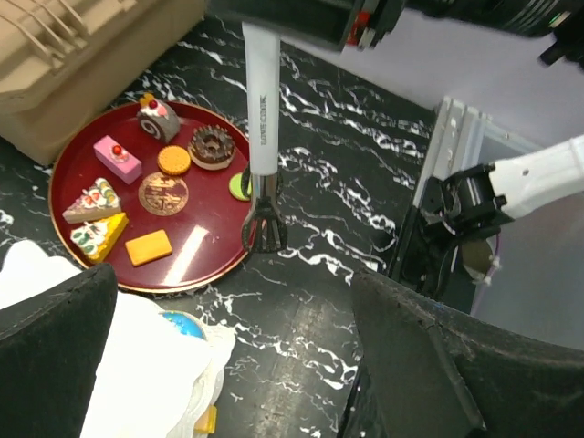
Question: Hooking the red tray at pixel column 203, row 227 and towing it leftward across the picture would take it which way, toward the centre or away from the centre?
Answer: Away from the centre.

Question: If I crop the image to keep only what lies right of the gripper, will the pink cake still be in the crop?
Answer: No.

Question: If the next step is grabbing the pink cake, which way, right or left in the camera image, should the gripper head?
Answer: Left.

